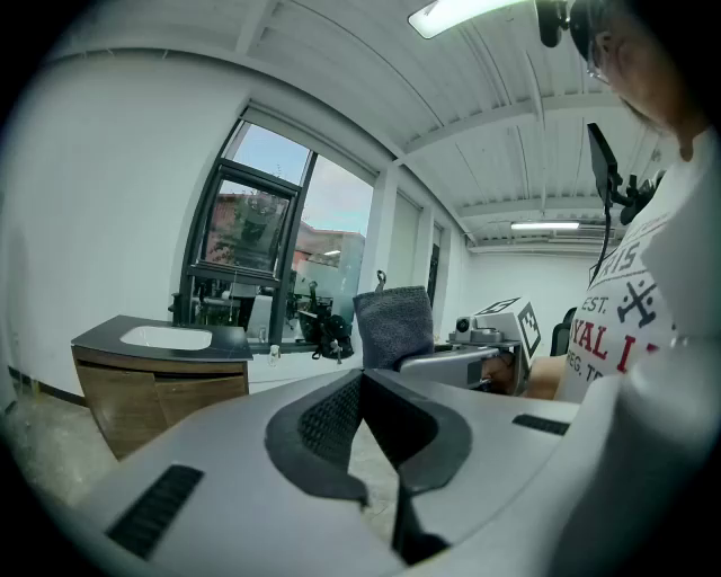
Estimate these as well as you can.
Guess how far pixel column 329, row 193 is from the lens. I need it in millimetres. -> The depth is 1749 mm.
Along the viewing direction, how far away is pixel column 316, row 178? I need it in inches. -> About 64 in from the camera.
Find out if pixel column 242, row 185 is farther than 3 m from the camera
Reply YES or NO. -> NO
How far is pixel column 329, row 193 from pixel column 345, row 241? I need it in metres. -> That's roughly 0.58 m.
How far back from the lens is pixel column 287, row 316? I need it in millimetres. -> Depth: 1587 mm.
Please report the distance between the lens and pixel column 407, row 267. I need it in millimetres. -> 2466 mm or so.
